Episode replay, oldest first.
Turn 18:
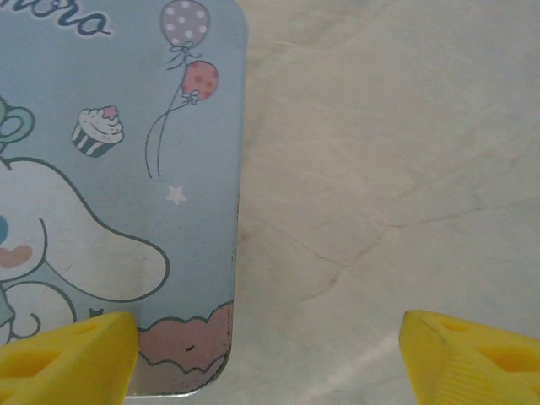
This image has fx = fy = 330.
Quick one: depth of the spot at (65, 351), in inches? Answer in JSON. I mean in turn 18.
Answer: {"result_in": 2.7}
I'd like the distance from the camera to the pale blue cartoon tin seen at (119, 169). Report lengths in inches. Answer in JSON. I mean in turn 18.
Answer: {"result_in": 3.9}
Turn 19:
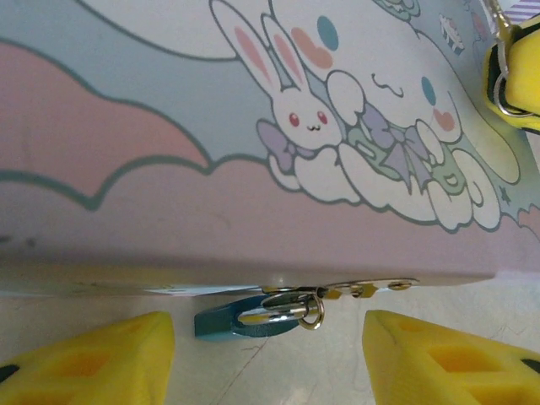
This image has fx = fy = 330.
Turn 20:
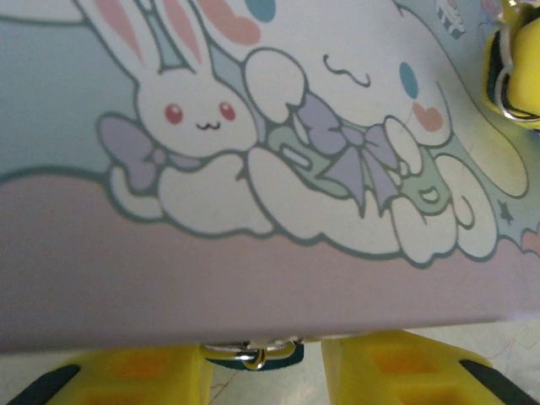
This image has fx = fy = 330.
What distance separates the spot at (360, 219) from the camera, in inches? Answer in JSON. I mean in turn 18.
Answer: {"result_in": 7.4}
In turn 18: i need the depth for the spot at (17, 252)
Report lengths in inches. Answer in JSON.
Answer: {"result_in": 3.7}
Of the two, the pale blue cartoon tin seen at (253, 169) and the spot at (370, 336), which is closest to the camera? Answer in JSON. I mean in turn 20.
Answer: {"result": "pale blue cartoon tin seen at (253, 169)"}
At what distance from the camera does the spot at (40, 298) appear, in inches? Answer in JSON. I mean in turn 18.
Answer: {"result_in": 3.7}
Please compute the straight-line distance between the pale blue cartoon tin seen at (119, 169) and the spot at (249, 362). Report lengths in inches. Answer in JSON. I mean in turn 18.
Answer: {"result_in": 4.8}
